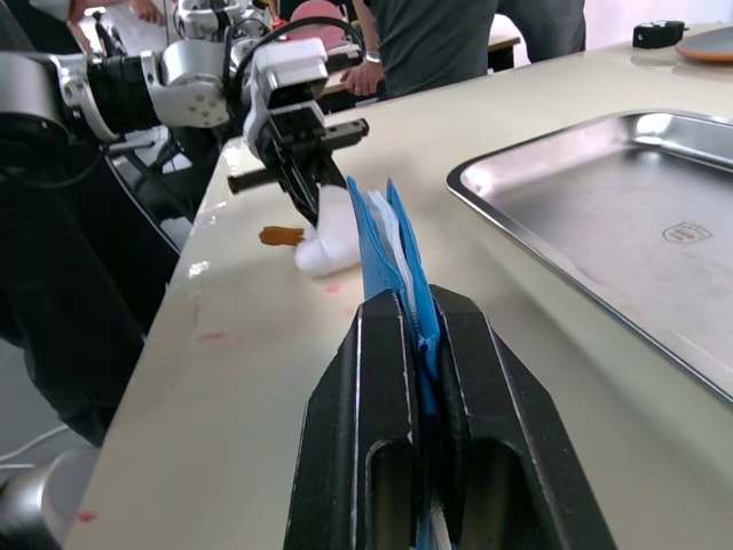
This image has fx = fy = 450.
Estimate the distance from the camera to point 592,242. (Unit: mm)
About 264 mm.

In terms of depth, which comes first from the camera: point 430,410 or point 654,254?
Point 430,410.

In terms of distance to the camera, which is greater: point 454,523 or point 280,67?
Point 280,67 is more distant.

Length of the straight line joining point 280,67 and point 676,466 (mm)?
Just about 294 mm.

How far off is point 337,305 from whoever took this picture (mm)?
It's about 268 mm away.

Along the viewing direction, how far away is point 676,466 (mm)?
It's roughly 144 mm from the lens.

How far off is point 337,305 from point 430,410 (mm)?
Approximately 202 mm.

